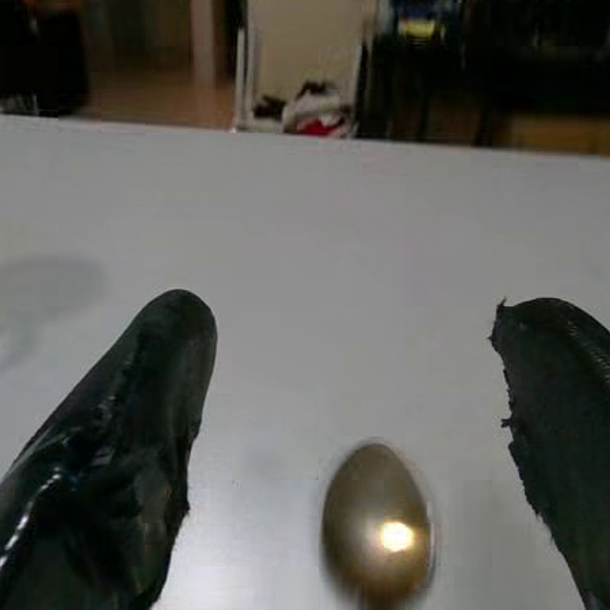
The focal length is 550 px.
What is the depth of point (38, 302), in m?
0.320
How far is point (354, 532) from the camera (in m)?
0.203
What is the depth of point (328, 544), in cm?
20.0
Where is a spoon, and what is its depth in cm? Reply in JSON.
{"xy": [377, 529], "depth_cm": 20.5}
